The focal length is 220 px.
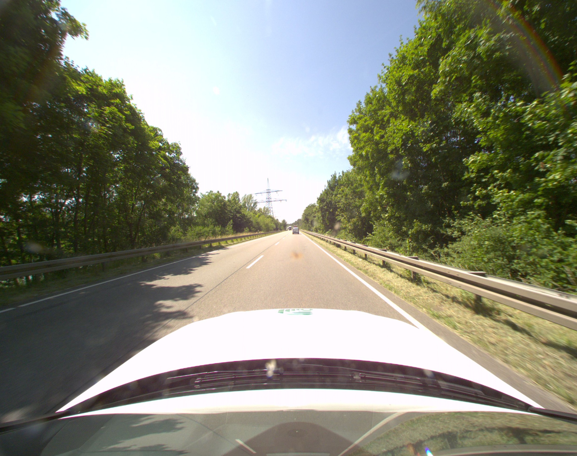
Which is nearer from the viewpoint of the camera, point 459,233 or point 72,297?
point 72,297

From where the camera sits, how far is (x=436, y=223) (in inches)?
410

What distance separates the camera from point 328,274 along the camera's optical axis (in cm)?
700

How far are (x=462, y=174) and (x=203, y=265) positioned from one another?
1165 cm

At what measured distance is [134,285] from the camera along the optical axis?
5.98 meters

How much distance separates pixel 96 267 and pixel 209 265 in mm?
3794

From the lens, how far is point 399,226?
15653mm

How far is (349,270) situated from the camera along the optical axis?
25.0 ft

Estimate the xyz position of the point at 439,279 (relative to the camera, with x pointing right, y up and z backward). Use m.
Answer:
(2.84, -1.01, -4.19)

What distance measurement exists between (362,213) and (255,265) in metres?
14.5

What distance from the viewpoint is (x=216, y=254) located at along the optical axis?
43.9ft

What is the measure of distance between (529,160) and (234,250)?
14485 millimetres

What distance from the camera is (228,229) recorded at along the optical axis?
39.1m

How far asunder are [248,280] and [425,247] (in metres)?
8.82

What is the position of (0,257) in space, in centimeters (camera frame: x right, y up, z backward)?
(-1015, -106, -750)

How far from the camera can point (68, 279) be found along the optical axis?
664 centimetres

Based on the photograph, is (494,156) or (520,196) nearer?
(520,196)

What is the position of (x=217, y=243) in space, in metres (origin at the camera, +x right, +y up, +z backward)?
(-6.83, -1.47, -19.64)

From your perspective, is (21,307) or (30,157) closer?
(21,307)

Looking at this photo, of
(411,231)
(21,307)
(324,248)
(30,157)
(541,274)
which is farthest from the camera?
(324,248)

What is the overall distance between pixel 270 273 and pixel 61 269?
5.98 m

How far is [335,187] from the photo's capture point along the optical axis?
38.3 meters

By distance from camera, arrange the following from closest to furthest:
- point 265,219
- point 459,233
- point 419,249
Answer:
point 459,233 < point 419,249 < point 265,219
